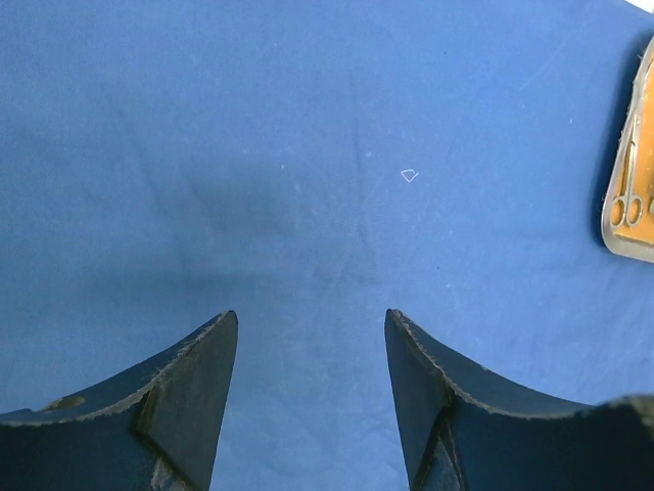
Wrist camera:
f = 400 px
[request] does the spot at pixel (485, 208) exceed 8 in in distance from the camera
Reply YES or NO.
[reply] YES.
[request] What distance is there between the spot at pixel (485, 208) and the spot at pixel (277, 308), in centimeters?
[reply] 15.7 cm.
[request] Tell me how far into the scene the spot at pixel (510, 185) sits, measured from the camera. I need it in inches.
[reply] 11.0 in.
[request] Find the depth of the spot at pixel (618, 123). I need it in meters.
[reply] 0.324 m.
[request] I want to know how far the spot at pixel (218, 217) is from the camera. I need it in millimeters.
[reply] 191 mm.
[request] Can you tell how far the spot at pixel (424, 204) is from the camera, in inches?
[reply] 9.6 in.
